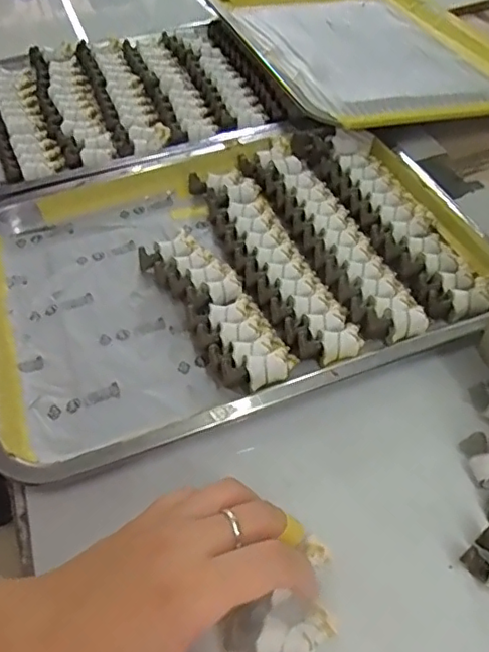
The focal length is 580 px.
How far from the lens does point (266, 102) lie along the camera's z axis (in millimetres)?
553

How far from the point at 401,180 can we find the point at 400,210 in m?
0.05

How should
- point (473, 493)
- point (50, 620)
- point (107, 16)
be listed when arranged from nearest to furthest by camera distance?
point (50, 620) → point (473, 493) → point (107, 16)

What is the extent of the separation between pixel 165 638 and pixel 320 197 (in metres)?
0.33

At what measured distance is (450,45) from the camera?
647 mm

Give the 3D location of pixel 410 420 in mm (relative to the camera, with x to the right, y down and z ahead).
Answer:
(97, 55, 339)

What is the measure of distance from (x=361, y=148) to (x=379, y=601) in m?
0.35

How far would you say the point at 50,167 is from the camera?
50.8 centimetres

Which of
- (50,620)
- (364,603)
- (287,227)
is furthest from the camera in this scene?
(287,227)

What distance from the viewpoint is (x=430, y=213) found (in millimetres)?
426

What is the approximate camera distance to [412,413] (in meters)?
0.34

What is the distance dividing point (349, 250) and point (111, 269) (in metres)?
0.18

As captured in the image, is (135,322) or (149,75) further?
(149,75)

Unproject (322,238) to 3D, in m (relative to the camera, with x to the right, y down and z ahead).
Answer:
(0.056, -0.062, 0.416)

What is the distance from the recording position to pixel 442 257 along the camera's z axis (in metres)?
0.40

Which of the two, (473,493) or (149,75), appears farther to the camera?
(149,75)

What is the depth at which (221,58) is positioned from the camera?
24.59 inches

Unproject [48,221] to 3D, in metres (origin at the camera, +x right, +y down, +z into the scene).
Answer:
(-0.159, -0.085, 0.476)

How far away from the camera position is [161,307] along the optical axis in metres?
0.41

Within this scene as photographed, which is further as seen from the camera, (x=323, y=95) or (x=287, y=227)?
(x=323, y=95)

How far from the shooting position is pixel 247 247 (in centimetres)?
41.8

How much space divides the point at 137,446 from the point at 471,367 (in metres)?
0.21

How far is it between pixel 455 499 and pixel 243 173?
30.2 centimetres
